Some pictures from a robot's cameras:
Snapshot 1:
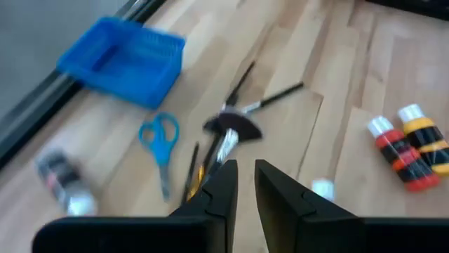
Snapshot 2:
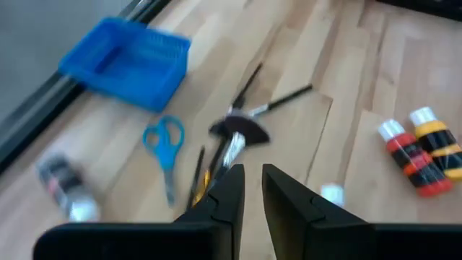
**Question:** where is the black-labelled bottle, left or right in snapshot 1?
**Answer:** right

